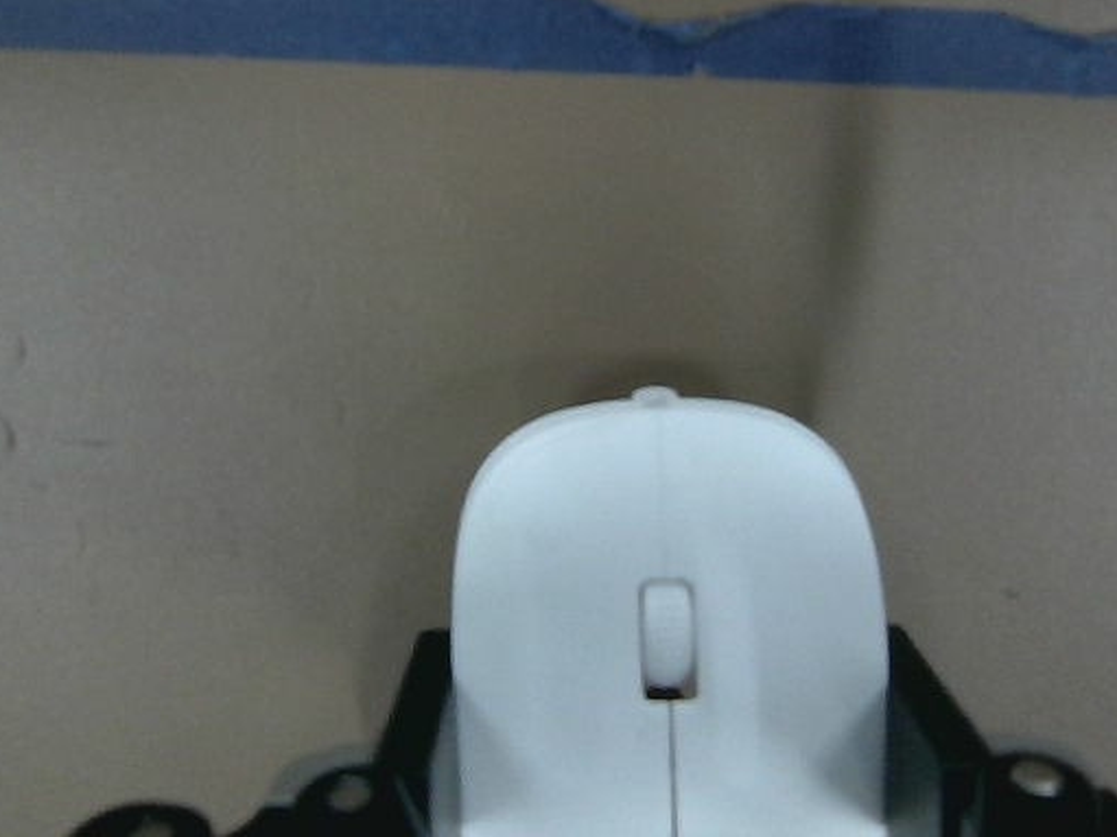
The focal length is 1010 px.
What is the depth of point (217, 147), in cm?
13.6
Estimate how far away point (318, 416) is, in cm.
14.7
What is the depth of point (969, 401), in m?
0.146
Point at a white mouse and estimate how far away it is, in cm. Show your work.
Pixel: (669, 608)
Edges: (453, 611), (884, 611)
Size in pixels = 884 − 453 = 431 px
Actual size ≈ 5.8 cm
Depth = focal length × actual size ÷ size in pixels = 1010 × 5.8 ÷ 431 = 13.6 cm
